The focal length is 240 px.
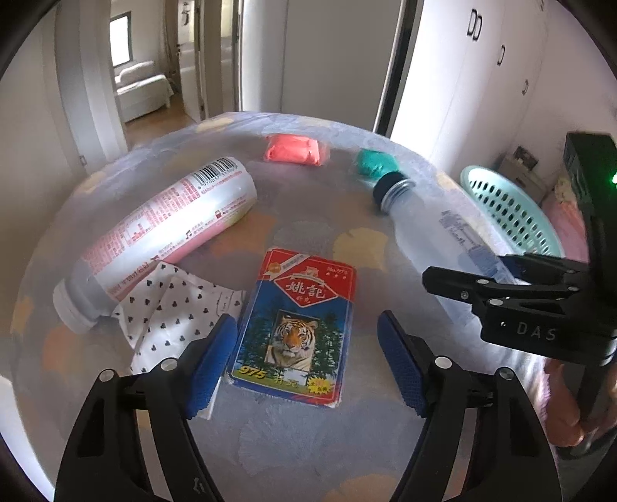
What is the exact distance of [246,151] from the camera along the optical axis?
0.258 metres

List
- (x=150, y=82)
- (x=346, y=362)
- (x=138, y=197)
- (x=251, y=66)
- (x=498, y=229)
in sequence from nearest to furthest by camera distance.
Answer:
(x=346, y=362) → (x=138, y=197) → (x=498, y=229) → (x=251, y=66) → (x=150, y=82)

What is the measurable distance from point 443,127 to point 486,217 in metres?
0.708

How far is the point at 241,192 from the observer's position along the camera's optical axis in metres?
0.162

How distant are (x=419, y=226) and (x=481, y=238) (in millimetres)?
49

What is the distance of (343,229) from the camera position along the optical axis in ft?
0.656

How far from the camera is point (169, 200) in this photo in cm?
13.4

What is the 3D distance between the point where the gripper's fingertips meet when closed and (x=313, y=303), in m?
0.013

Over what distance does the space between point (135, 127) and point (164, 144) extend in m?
3.278

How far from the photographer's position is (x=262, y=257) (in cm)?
17.4

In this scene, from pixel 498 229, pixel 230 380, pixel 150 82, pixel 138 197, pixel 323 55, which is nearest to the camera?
pixel 230 380

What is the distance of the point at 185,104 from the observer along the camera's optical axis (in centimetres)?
230.9

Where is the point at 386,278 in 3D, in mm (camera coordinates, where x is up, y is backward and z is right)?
(-18, -176, 61)

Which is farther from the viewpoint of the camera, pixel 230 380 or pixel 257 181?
pixel 257 181

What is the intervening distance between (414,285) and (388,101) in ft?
1.845

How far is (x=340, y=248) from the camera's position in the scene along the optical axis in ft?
0.615

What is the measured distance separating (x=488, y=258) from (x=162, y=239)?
0.214m

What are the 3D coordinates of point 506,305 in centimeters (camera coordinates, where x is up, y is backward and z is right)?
(-2.2, -7.6, 8.8)

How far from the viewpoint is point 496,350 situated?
14.4cm

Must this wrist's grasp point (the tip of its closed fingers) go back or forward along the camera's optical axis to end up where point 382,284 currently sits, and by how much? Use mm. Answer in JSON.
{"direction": "forward", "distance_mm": 41}

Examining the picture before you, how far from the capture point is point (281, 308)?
0.452ft

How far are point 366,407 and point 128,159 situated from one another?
374 mm

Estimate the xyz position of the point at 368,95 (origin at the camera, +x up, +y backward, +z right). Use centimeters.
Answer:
(44.7, -54.1, 16.7)

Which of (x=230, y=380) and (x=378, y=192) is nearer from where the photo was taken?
(x=230, y=380)

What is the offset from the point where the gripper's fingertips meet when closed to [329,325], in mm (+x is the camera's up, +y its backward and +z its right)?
(-7, -5, 13)

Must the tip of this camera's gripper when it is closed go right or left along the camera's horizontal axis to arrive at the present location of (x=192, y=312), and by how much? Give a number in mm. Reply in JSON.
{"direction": "left", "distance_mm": 70}

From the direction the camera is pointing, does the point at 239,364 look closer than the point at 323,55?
Yes
